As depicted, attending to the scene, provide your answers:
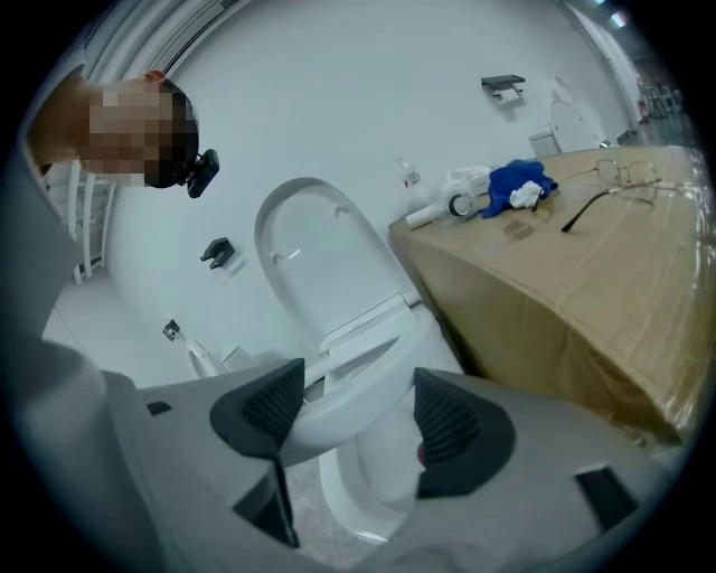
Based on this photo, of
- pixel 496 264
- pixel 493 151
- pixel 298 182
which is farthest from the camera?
pixel 493 151

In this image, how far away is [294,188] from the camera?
0.461 m

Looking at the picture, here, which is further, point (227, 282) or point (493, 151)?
point (227, 282)

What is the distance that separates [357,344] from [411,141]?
797 mm

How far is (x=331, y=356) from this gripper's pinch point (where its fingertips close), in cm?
43.8

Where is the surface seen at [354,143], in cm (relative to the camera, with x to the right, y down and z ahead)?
(-2.0, -56.6, 57.0)

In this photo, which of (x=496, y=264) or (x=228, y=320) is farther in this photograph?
(x=228, y=320)

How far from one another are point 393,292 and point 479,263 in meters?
0.372

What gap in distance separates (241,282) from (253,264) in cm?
15.1

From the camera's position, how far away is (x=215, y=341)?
103.1 cm

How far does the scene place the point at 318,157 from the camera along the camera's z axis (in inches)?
23.39

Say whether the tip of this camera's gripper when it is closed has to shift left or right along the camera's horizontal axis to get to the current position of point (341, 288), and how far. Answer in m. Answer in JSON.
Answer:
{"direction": "left", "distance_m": 0.047}

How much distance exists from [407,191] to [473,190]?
0.817ft

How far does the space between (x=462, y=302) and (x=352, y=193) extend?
61.7 cm

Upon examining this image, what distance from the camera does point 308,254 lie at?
20.04 inches

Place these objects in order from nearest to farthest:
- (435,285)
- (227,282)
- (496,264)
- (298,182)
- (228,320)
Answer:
(496,264)
(435,285)
(298,182)
(227,282)
(228,320)

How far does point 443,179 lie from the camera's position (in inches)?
23.98

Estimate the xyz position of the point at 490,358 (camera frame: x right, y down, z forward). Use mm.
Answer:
(187, 107, 192)

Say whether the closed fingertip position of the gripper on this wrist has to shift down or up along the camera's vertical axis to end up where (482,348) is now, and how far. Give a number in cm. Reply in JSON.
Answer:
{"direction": "down", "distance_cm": 4.4}

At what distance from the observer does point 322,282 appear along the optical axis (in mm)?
524

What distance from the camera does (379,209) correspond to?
2.222 feet

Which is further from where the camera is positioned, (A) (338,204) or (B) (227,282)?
(B) (227,282)

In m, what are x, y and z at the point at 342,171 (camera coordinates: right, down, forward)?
(-0.066, -0.458, 0.618)

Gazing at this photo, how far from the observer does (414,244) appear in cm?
35.3

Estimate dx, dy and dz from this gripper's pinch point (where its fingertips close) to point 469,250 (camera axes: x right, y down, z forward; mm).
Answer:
(137, -92, 70)

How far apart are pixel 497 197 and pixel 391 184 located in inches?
19.62

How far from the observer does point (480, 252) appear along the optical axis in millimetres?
160
